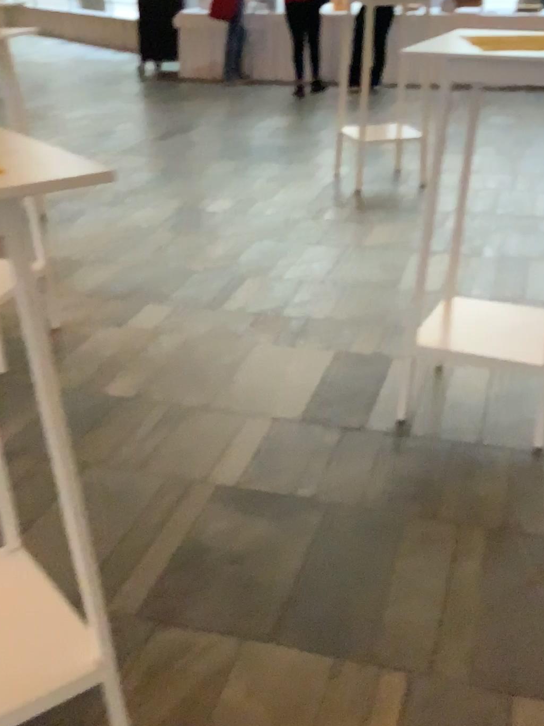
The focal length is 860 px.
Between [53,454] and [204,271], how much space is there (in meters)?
3.05

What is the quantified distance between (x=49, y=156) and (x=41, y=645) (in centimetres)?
90

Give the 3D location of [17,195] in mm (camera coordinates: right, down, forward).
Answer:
(-339, -222, 1158)

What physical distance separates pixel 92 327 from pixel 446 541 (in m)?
1.97

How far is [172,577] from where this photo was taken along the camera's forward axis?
2.22 metres

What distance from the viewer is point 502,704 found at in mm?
1817

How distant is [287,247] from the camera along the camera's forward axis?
4.69m

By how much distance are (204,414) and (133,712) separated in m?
1.34

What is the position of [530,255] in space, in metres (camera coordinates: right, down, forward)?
(1.31, -0.54, 4.39)

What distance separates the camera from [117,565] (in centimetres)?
226

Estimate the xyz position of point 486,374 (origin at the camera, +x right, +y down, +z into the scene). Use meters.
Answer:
(0.82, 0.04, 3.26)

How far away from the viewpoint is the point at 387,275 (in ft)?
14.0

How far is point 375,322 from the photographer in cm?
371

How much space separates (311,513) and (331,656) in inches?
22.6

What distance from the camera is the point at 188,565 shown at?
2263 millimetres

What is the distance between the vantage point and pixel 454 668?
1.92 meters

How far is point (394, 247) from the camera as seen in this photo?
15.2ft
